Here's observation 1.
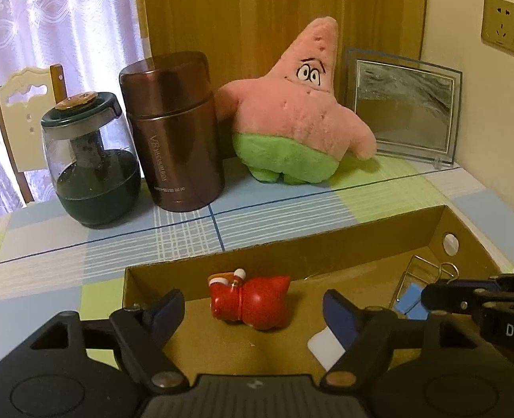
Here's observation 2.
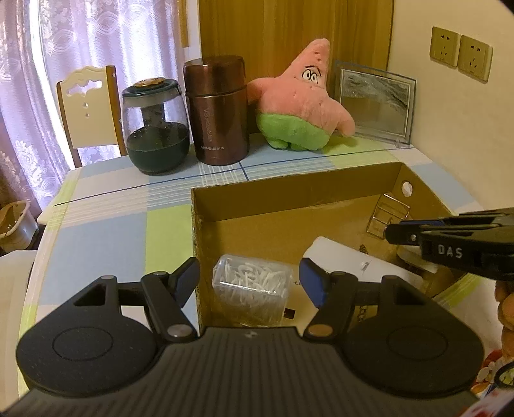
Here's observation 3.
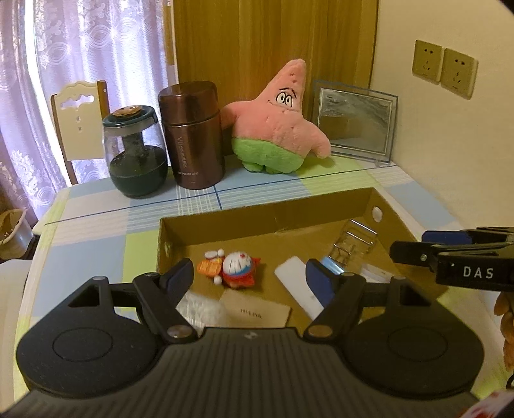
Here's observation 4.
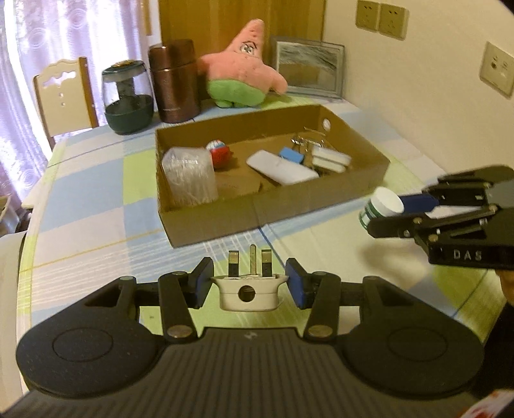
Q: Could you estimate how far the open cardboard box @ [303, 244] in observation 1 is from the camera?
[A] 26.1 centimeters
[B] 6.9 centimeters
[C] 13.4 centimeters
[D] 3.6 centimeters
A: A
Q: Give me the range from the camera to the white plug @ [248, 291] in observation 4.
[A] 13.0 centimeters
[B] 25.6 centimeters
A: A
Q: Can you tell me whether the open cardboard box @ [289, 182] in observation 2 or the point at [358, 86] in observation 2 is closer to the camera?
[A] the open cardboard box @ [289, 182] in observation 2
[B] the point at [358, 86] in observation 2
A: A
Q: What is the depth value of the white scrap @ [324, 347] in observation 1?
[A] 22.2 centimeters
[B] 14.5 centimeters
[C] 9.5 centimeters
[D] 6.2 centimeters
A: A
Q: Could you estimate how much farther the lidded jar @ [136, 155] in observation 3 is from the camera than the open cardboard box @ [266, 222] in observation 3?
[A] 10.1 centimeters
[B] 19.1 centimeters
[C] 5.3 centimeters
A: C
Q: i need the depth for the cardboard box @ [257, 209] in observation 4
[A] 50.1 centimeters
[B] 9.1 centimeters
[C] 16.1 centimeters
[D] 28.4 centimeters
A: D
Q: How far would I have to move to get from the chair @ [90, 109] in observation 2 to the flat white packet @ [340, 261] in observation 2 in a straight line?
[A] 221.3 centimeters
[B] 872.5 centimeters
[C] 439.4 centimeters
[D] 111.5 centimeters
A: D
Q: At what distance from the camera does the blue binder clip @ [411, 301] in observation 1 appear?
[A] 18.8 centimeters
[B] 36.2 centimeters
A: A
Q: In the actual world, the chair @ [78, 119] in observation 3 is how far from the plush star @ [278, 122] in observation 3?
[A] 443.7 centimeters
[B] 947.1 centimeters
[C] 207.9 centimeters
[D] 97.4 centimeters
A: D
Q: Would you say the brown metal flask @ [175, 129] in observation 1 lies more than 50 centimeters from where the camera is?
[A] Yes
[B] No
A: B
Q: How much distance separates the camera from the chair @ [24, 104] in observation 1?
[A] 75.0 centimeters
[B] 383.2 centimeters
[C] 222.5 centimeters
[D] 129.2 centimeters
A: A
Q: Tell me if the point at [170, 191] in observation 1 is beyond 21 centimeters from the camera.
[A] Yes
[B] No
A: A
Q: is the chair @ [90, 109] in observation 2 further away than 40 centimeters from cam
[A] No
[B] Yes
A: B
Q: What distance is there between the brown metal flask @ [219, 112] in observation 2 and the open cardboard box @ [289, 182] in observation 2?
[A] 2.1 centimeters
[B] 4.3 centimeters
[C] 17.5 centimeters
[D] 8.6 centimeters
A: C
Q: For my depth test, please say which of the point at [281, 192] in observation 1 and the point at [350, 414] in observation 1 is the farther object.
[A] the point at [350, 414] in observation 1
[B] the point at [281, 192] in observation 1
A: B
